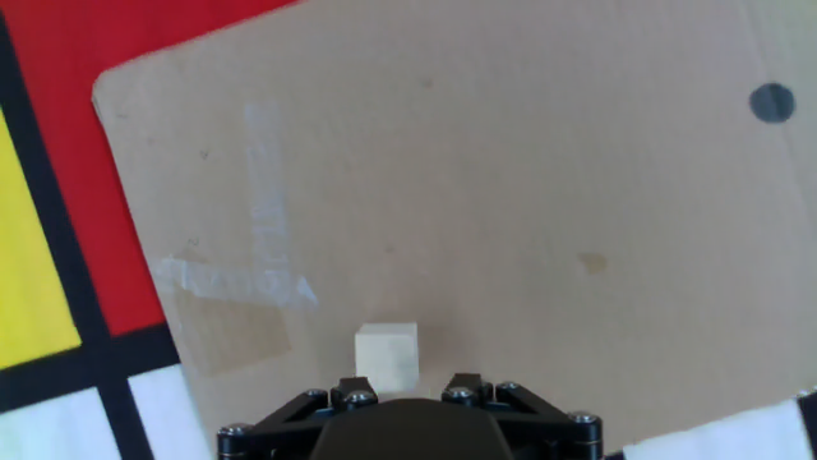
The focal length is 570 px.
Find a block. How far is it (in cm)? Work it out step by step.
Position in the image: (387, 353)
Edges: (355, 358), (418, 358)
Size in the image = 418 − 355 = 63 px
Actual size ≈ 3.3 cm
Depth = focal length × actual size / size in the image = 570 × 3.3 / 63 = 29.9 cm
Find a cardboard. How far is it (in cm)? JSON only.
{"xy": [494, 171], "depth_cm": 32.9}
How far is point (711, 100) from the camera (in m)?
0.33
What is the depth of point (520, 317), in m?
0.34
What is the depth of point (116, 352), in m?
0.34
